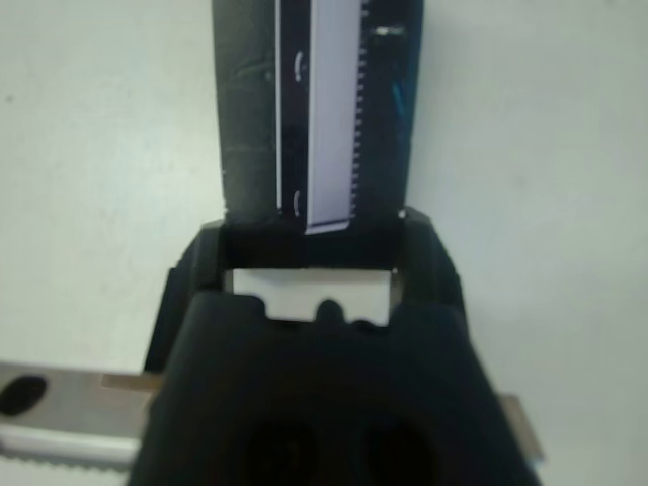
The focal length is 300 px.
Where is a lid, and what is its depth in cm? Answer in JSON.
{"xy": [324, 112], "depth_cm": 8.4}
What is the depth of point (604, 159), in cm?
12.0
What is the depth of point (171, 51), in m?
0.137
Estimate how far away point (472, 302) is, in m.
0.123
